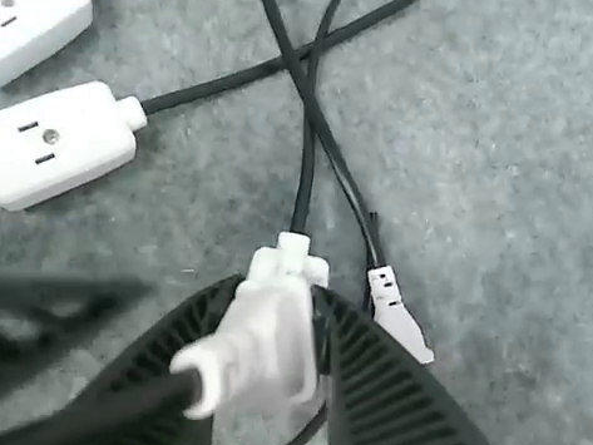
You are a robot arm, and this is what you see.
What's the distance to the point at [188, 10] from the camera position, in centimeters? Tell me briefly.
The point at [188, 10] lies at roughly 22.7 cm from the camera.

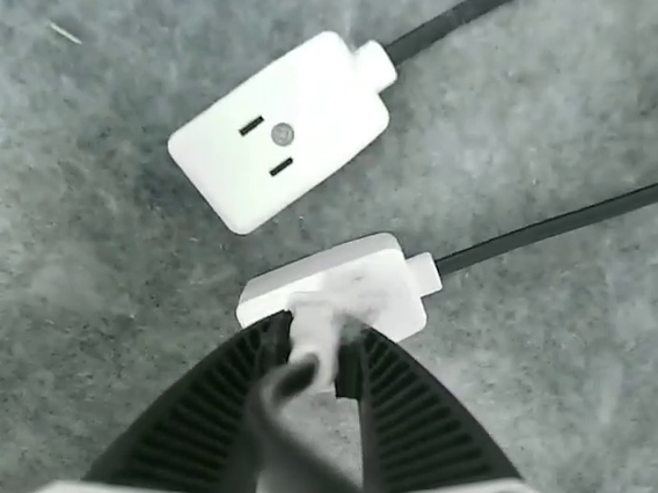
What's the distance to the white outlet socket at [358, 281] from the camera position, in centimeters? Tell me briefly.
The white outlet socket at [358, 281] lies at roughly 13.8 cm from the camera.

